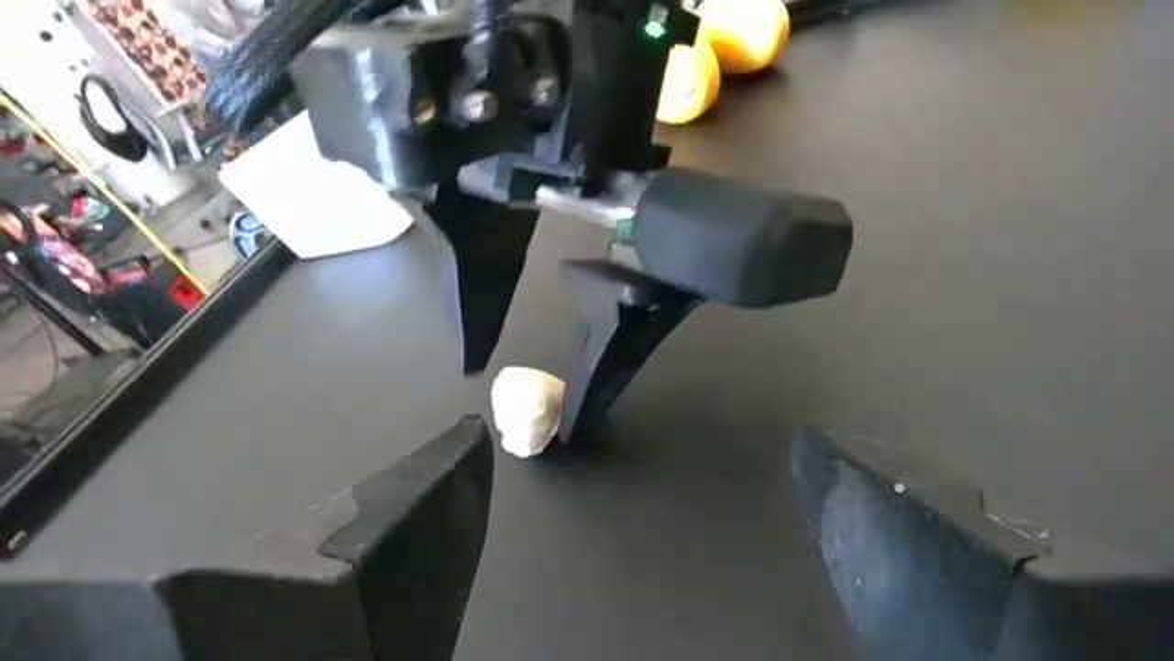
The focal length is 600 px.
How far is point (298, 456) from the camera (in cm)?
27.5
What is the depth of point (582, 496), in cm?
19.6
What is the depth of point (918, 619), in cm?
7.1
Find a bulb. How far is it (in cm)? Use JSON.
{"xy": [527, 408], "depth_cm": 20.3}
